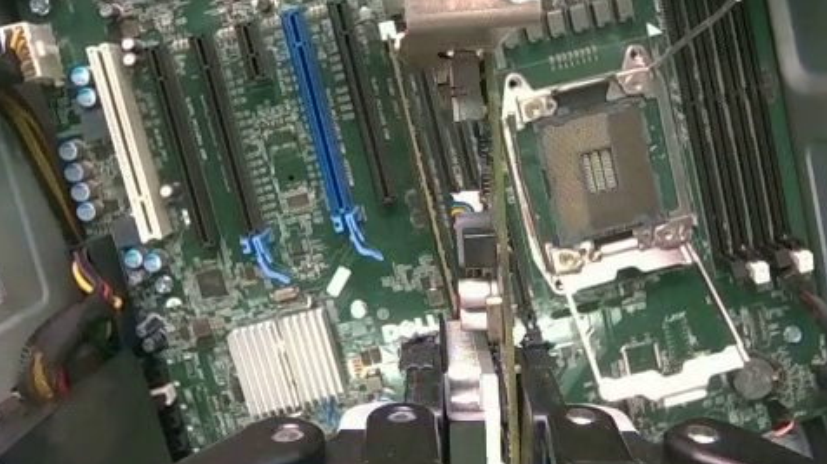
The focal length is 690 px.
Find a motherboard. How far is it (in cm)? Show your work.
Pixel: (308, 190)
Edges: (115, 239), (778, 83)
Size in pixels = √((778 - 115)² + (239 - 83)²) = 681 px
Actual size ≈ 30.6 cm
Distance = focal length · actual size / size in pixels = 690 · 30.6 / 681 = 31.0 cm
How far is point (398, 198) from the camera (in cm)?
30.7
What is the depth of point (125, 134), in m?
0.289
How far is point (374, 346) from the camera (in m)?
0.313
